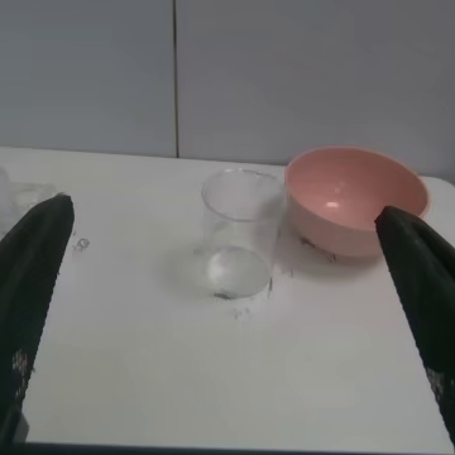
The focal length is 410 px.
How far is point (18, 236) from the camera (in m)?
0.097
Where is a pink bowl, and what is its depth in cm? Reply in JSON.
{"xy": [346, 181], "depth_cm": 49.9}
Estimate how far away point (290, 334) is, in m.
0.384
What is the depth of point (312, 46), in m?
0.472
